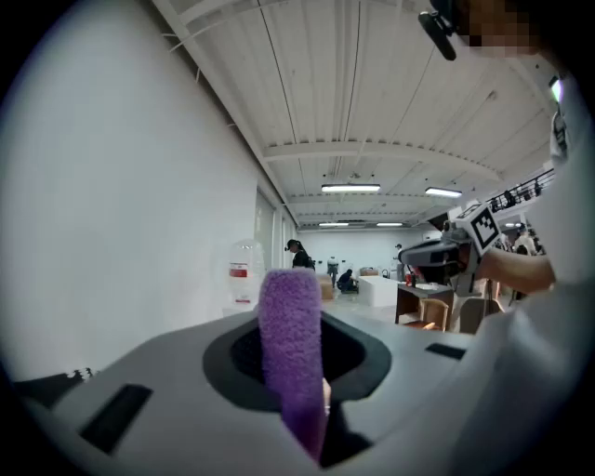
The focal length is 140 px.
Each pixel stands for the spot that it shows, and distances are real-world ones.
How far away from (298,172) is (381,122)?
5.535 feet

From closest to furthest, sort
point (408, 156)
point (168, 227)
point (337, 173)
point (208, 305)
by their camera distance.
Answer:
point (168, 227)
point (208, 305)
point (408, 156)
point (337, 173)

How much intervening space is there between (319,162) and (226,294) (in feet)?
8.145

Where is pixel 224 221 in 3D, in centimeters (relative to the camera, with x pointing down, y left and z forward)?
(-17.2, 75.9, 135.0)

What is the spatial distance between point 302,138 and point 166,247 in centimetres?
205.9

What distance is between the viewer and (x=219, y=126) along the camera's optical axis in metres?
1.133

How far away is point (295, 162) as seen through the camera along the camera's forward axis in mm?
2333

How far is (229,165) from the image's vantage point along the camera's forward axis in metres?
1.389

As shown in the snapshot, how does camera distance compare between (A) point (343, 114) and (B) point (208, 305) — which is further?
(A) point (343, 114)

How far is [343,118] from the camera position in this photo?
1.402 metres

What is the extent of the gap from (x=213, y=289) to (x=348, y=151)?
2.367m

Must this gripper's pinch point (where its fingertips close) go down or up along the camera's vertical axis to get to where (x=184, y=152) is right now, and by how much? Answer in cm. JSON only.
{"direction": "up", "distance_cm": 70.5}

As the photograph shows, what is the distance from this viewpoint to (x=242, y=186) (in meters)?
1.705

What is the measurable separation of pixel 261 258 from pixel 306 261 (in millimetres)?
1333

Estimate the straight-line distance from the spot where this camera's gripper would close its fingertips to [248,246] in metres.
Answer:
0.940

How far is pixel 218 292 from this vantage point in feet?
3.877

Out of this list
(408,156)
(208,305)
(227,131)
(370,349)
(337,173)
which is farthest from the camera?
(337,173)

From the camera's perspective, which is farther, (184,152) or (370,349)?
(184,152)

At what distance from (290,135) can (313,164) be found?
0.791m

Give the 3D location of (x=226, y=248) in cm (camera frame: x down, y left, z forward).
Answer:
(10.9, 74.7, 137.0)

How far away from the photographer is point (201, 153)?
0.959 meters

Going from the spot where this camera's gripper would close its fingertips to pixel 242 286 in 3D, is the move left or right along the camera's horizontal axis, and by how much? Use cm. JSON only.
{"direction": "left", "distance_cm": 40.0}

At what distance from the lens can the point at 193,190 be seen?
929mm

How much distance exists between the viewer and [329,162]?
2.322 m

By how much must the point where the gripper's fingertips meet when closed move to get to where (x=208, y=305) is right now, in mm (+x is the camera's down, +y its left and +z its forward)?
(534, 786, 927)

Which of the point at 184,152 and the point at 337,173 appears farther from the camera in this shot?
the point at 337,173

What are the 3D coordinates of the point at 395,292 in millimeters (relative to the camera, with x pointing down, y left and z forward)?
(1326, -2390, 2902)
